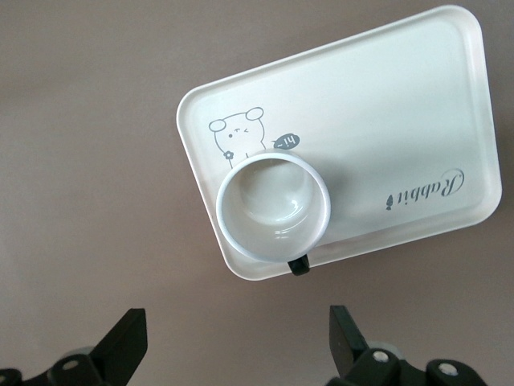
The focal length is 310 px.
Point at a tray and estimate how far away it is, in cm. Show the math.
Position in the image: (384, 106)
Edge pixels: (319, 48), (385, 247)
Size in the image = √((385 - 319)² + (247 - 48)²) = 210 px
True size ≈ 22.3 cm
Depth = focal length × true size / size in the image = 310 × 22.3 / 210 = 32.9 cm
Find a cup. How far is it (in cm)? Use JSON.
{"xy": [274, 200], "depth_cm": 34.2}
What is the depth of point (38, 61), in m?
0.32
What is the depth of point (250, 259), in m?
0.36
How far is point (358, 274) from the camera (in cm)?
36.2
